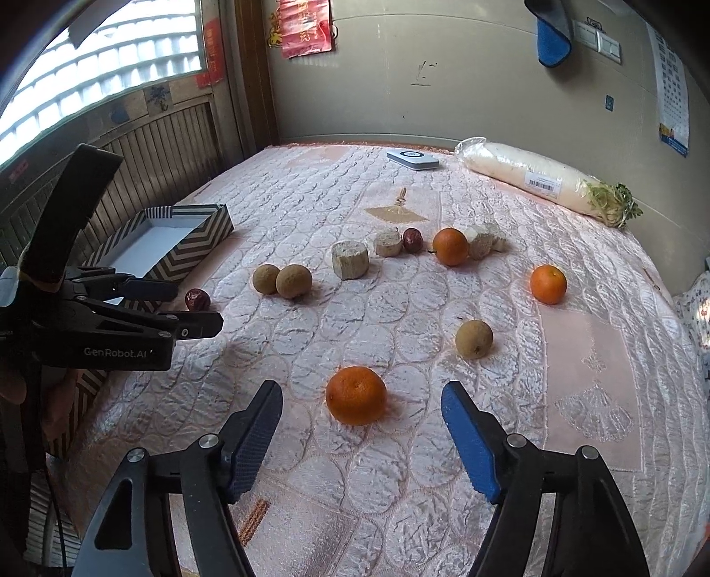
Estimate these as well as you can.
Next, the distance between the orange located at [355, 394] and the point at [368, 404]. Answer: 0.008m
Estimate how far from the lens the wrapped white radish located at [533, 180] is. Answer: 0.317m
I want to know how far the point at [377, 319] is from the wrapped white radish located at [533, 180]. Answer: 0.353m
